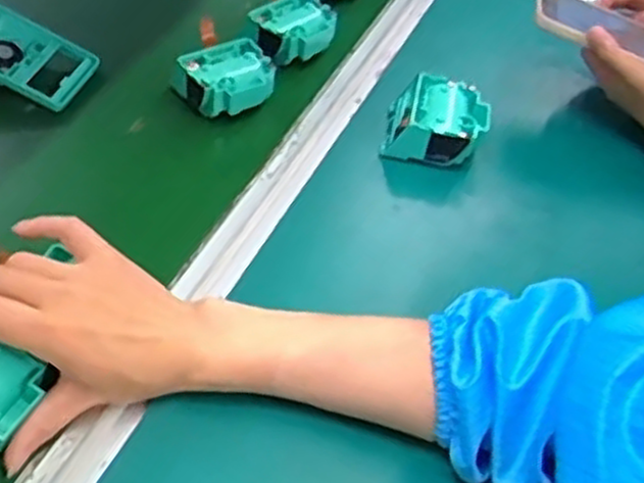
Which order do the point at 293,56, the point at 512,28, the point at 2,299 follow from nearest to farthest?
the point at 2,299
the point at 293,56
the point at 512,28

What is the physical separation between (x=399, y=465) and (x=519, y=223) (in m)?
0.27

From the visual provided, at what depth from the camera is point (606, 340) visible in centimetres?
41.6

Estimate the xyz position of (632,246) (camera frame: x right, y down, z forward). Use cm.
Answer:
(24.8, 0.4, 66.0)

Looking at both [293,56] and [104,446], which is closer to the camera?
[104,446]

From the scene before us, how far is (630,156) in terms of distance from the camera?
0.69 m

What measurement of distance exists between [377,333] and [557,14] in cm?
38.8

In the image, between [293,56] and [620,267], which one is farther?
[293,56]

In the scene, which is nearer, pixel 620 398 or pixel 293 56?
pixel 620 398

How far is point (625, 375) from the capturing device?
39.6cm

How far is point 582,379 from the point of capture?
40.6 cm

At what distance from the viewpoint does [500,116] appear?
0.81 meters

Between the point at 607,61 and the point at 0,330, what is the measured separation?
0.52 metres

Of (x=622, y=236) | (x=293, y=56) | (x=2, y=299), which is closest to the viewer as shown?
(x=2, y=299)

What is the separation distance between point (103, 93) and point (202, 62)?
0.09 metres

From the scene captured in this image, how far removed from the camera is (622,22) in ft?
2.38

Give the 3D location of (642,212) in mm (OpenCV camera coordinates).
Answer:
(253, -23, 651)

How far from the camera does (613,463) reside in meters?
0.39

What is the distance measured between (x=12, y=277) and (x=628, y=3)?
58.2 centimetres

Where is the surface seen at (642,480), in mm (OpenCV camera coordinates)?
(149, 111, 389)

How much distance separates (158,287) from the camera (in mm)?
490

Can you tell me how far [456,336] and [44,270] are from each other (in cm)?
24.2

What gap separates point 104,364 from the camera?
44.2cm
